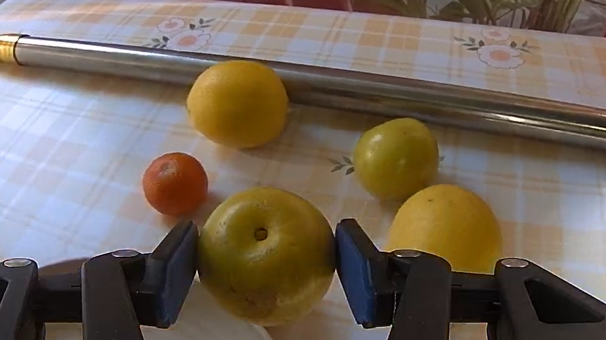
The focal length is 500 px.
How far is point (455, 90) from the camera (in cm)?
30.1
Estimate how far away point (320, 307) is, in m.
0.233
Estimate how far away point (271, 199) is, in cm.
13.6
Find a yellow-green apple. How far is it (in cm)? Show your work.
Position in the image: (267, 256)
Edge pixels: (218, 205), (316, 304)
Size in pixels = sqrt((316 - 218)^2 + (304 - 205)^2) = 139 px
True size ≈ 3.8 cm
Distance from the camera = focal length * true size / size in pixels = 500 * 3.8 / 139 = 13.7 cm
